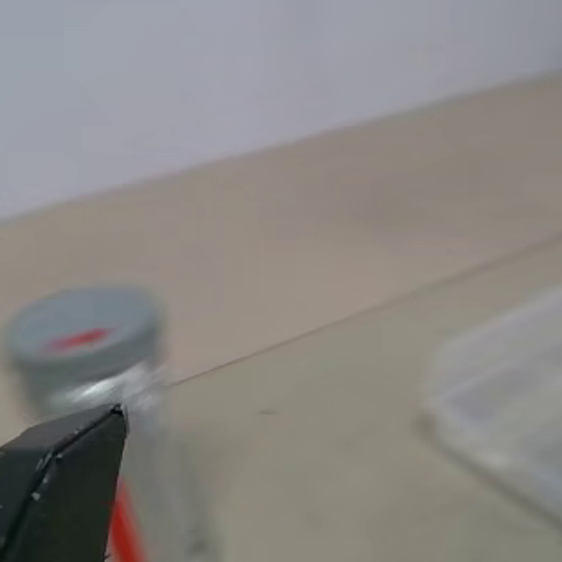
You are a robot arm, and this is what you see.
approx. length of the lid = 5 centimeters
